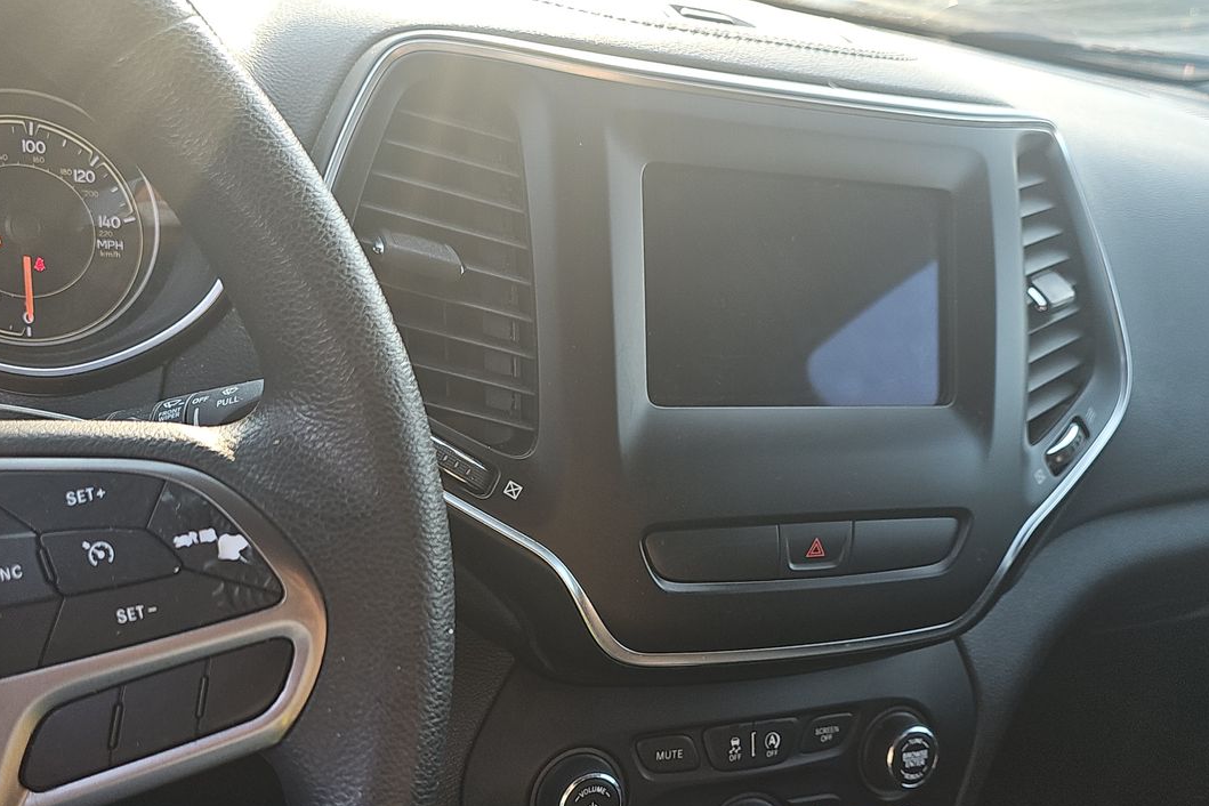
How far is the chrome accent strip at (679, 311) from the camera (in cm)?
52.5
